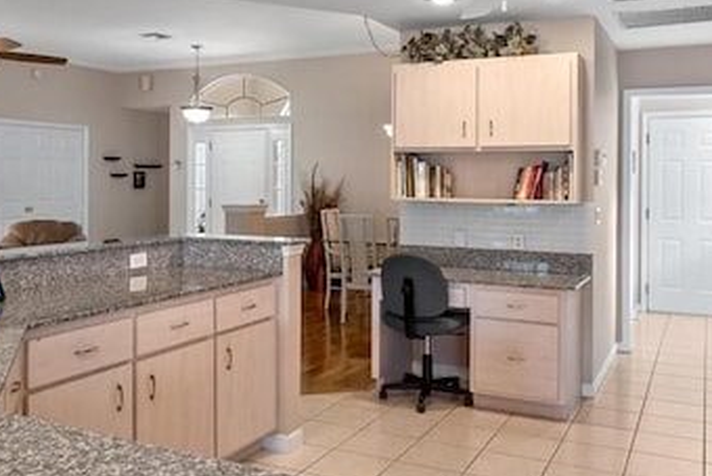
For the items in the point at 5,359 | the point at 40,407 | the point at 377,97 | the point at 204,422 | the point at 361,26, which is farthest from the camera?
the point at 377,97

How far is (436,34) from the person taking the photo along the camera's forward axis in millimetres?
4776

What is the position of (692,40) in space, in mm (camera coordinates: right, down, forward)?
(2531, -1491, 5434)

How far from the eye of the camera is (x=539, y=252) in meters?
4.77

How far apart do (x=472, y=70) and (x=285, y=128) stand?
413cm

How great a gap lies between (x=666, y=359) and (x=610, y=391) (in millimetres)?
1088

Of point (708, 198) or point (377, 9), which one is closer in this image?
point (377, 9)

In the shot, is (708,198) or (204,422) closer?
(204,422)

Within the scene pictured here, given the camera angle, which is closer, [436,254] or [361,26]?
[436,254]

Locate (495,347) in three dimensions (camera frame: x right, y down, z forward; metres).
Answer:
(0.82, 0.63, 4.43)

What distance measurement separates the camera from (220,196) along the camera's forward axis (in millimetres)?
8798

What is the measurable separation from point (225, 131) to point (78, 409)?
21.1 feet

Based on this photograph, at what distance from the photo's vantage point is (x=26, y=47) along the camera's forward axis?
23.6ft

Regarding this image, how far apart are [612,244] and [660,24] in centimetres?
164

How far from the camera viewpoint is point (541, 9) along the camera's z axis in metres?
4.38

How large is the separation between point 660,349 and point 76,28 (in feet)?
18.6

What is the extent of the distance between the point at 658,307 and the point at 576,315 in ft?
11.6

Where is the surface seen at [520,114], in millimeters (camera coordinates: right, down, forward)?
(998, -758, 4402)

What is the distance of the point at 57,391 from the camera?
2.50 metres

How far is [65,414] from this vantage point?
2539 millimetres

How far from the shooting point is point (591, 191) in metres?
4.60

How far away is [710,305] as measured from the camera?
7.31m

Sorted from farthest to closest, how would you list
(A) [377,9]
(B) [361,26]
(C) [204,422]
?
(B) [361,26] > (A) [377,9] > (C) [204,422]
